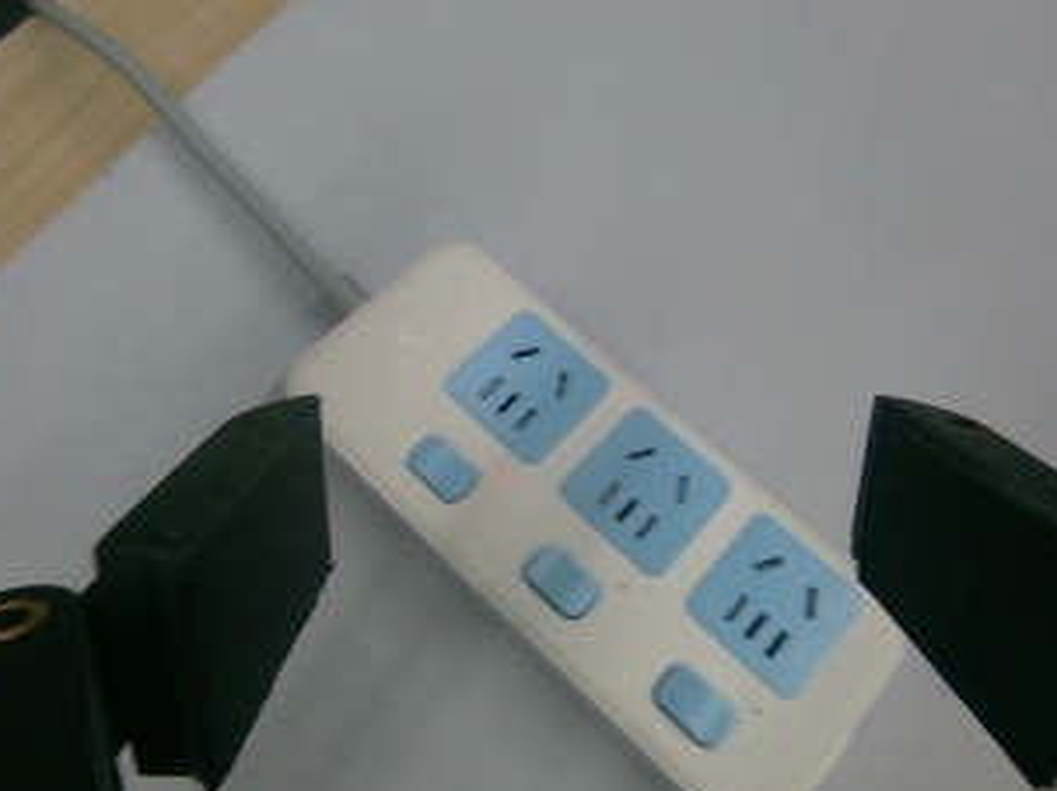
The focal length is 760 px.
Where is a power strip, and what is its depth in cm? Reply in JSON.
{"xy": [701, 621], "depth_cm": 18.5}
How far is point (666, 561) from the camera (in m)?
0.19
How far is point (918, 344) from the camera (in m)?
0.25
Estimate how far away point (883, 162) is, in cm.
28.1
